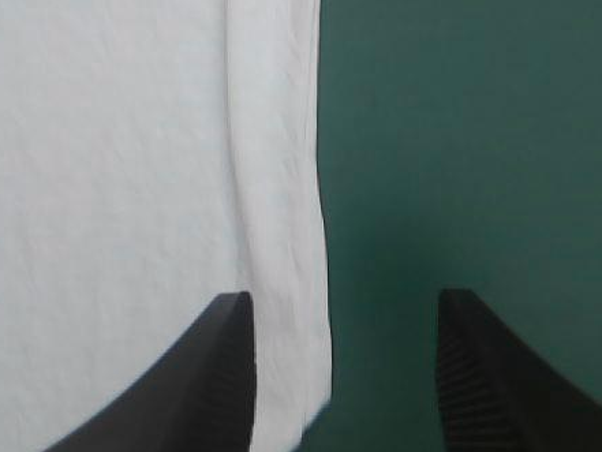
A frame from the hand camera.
the surface at 485,30 depth value (inches) ... 12.7
direct distance the surface at 138,359–the surface at 524,103 (inches) ... 8.8
farther of the surface at 527,430 and the surface at 176,249 ... surface at 176,249
